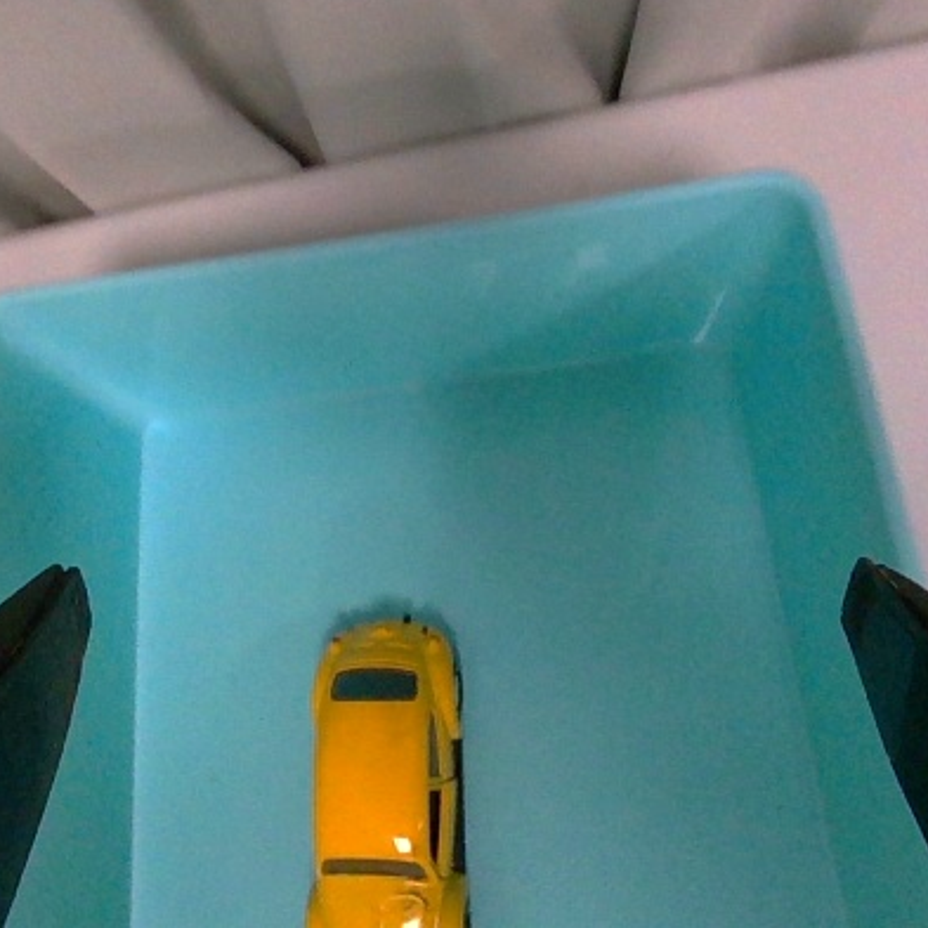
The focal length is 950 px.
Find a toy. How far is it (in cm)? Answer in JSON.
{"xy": [388, 770], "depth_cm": 27.3}
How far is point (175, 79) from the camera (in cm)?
31.1
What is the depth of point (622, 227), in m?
0.258
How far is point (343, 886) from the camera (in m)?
0.270
